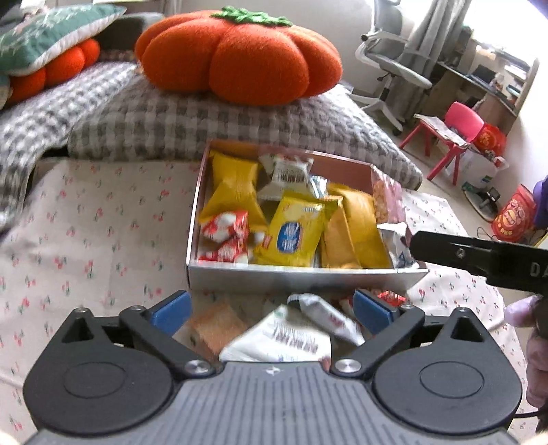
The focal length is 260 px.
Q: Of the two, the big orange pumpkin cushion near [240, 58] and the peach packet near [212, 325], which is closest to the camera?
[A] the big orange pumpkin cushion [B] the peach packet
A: [B] the peach packet
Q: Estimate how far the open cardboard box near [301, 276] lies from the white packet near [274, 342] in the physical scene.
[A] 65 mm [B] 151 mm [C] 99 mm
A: [A] 65 mm
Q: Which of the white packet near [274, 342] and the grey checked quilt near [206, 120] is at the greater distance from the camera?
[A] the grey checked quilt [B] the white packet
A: [A] the grey checked quilt
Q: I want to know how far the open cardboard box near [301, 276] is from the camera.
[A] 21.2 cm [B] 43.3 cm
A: [A] 21.2 cm
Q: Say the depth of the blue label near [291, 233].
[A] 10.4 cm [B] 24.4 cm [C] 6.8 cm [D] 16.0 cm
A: [B] 24.4 cm
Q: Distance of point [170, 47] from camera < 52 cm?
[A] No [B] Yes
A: [B] Yes
